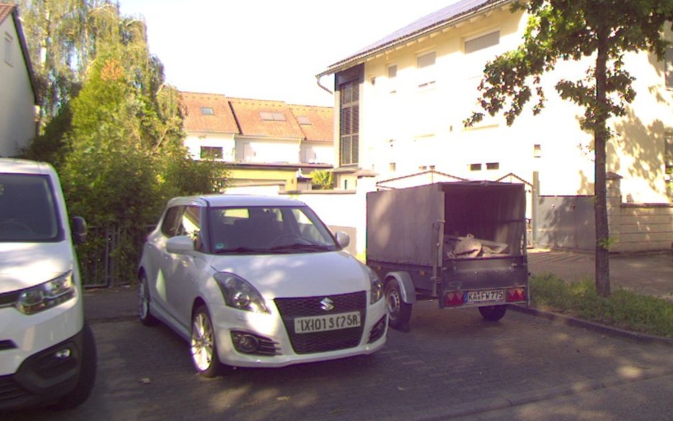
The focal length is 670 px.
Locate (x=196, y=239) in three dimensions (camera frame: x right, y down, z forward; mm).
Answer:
(-1309, 263, 6521)

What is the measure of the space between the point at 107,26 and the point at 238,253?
2781 centimetres

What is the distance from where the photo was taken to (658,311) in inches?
294

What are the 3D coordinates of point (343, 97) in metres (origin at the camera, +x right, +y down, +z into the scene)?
(0.33, -4.43, 27.26)

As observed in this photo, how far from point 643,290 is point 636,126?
1187 centimetres

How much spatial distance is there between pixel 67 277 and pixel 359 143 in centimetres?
2118

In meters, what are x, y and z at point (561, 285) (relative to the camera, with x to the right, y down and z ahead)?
(3.12, 1.01, 9.01)

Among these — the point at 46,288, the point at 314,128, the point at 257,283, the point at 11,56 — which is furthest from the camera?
the point at 314,128

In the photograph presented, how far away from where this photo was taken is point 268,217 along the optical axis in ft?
25.8

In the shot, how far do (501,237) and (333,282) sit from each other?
2.75 m

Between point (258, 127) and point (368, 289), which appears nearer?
point (368, 289)

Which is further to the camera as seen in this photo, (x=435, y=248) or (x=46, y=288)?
(x=435, y=248)

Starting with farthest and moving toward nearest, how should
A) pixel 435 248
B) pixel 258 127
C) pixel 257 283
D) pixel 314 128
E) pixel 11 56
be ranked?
pixel 314 128 > pixel 258 127 > pixel 11 56 > pixel 435 248 > pixel 257 283

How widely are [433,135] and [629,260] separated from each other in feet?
29.7

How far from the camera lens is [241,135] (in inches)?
2168

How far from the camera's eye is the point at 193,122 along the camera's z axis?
52.0m

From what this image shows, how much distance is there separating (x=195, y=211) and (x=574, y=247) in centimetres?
1065

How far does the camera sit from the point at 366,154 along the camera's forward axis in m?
25.5

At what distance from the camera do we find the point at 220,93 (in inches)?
2269

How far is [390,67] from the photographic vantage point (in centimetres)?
2379

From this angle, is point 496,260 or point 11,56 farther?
point 11,56

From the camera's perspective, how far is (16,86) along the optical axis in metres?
28.8

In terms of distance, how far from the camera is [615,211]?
14.8 meters
